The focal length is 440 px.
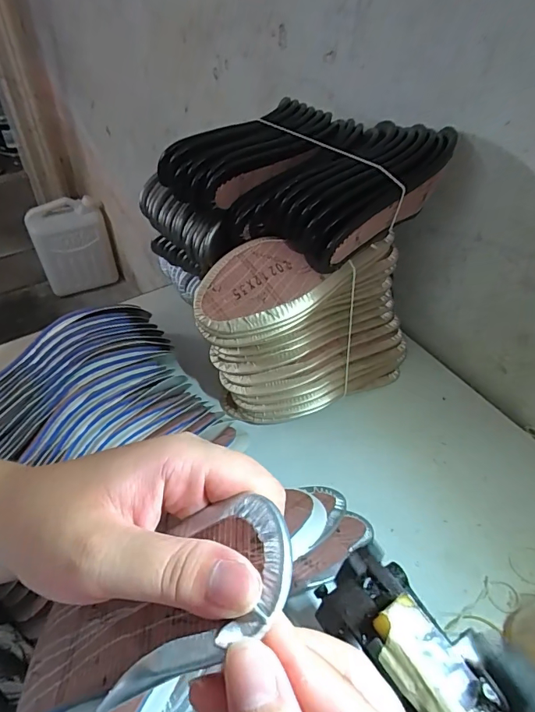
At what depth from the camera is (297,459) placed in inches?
17.84

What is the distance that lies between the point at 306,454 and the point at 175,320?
10.33 inches

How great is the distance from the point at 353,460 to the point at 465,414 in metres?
0.15

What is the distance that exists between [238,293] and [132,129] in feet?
3.47

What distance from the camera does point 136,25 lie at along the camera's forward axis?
2.991 feet

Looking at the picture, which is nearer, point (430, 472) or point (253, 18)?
point (430, 472)

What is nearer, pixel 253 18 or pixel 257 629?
pixel 257 629

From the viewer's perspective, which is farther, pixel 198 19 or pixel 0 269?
pixel 0 269

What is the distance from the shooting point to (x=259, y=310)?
36.6cm

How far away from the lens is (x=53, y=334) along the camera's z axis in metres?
0.47

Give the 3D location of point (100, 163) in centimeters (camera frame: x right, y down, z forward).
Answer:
(-55.3, -63.8, 145.0)

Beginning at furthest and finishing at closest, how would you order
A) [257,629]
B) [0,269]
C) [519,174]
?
[0,269]
[519,174]
[257,629]

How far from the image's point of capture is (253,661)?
12.9 centimetres

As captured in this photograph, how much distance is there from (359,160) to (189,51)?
591 mm

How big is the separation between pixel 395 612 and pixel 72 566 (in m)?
0.15

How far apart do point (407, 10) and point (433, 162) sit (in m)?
0.17

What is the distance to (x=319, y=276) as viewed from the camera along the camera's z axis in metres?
0.37

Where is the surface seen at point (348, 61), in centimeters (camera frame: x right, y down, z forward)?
(9.3, -33.6, 49.9)

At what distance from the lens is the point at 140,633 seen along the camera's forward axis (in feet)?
0.53

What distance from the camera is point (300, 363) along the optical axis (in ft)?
1.45

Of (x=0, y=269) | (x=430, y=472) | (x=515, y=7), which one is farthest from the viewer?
(x=0, y=269)

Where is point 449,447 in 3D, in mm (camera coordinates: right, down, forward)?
(197, 99, 475)

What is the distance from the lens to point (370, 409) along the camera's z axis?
0.50 m
